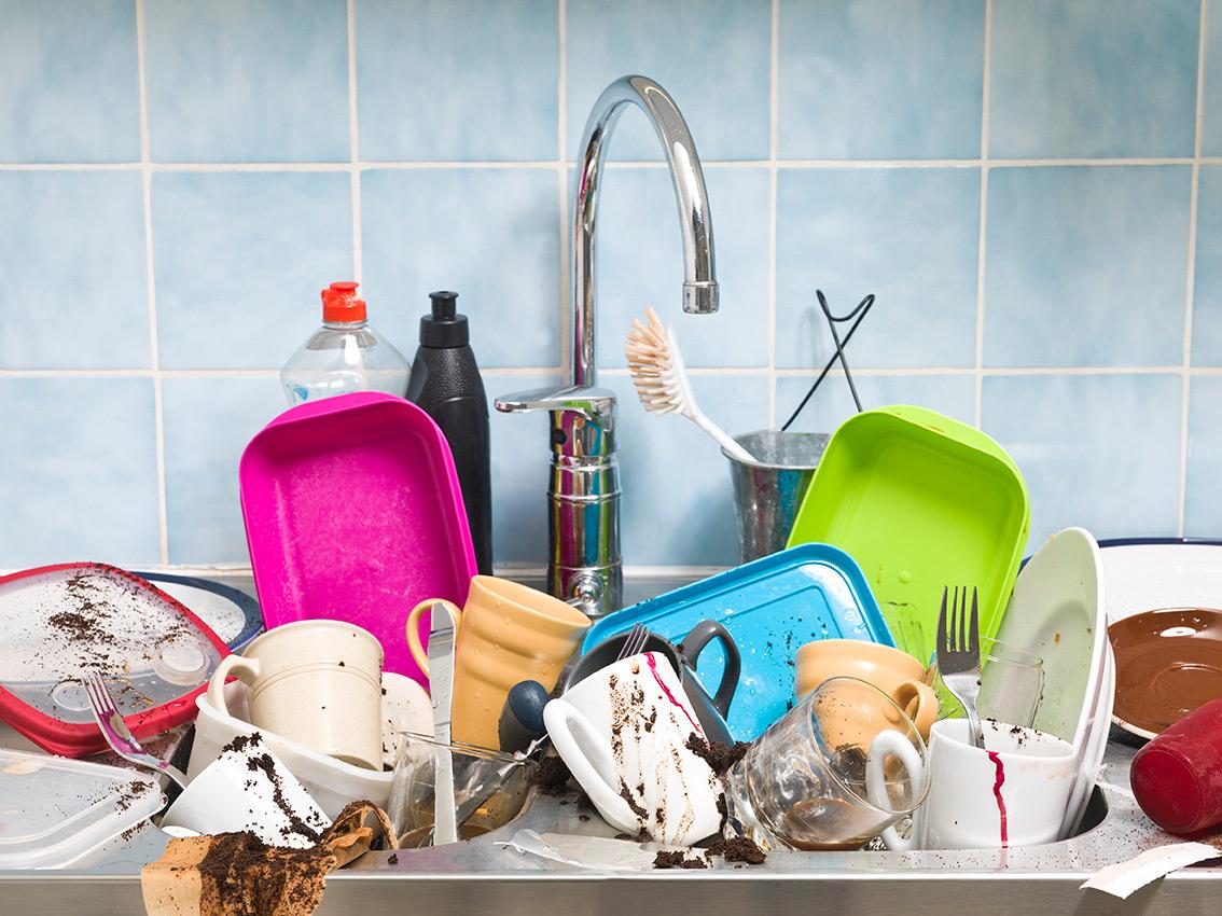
**Question:** Not the length, the width: how wide is the pink plastic container at (x=356, y=516)?
**Answer:** 16 centimeters

**Question:** Depth of the pink plastic container at (x=356, y=516) from the viewer?
**Answer:** 134 centimeters

**Question:** narrower than 30 centimeters, the green plastic container at (x=920, y=515)? Answer yes or no.
**Answer:** yes

**Question:** Along the viewing direction, how far away is the white ceramic bowl?
**Answer:** 109 centimeters

